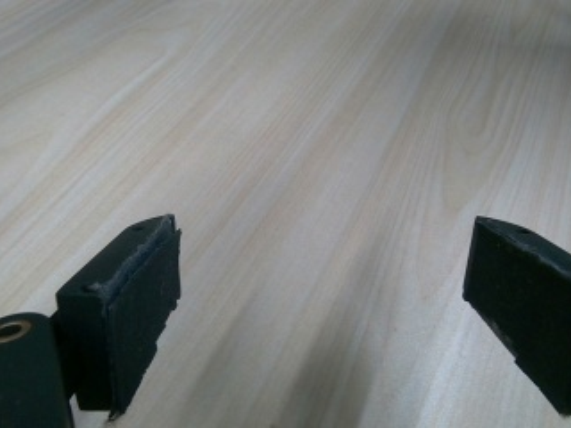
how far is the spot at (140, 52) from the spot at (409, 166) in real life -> 0.147 m or so.
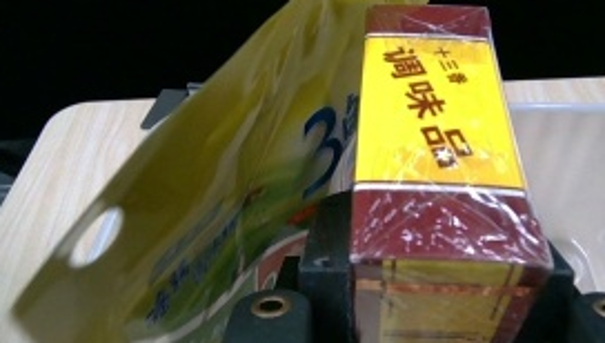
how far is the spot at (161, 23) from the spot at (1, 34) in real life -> 0.285 m or so.
